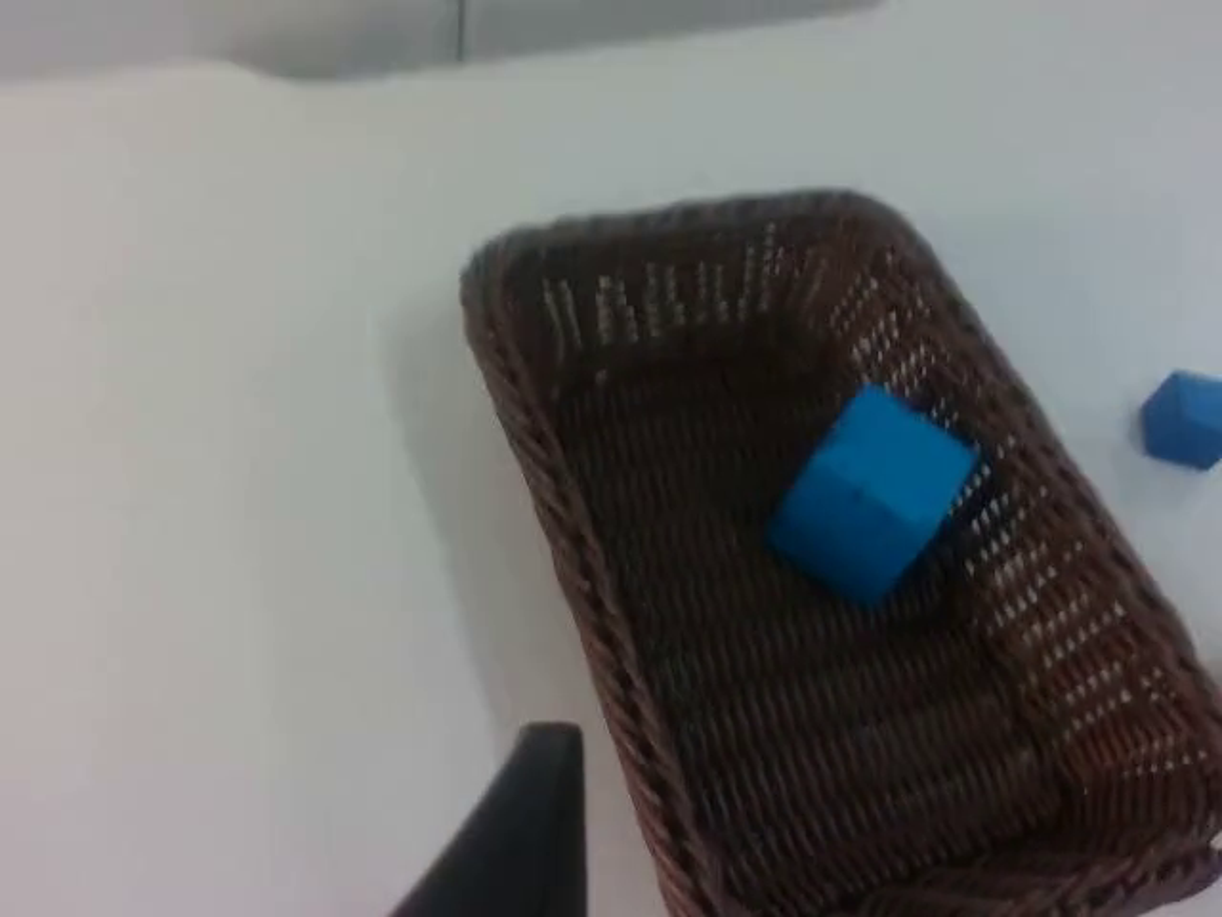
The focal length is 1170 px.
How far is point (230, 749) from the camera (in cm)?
38.3
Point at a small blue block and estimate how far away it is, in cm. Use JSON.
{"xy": [1184, 417], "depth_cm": 51.2}
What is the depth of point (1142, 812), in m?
0.380
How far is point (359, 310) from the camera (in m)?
0.501
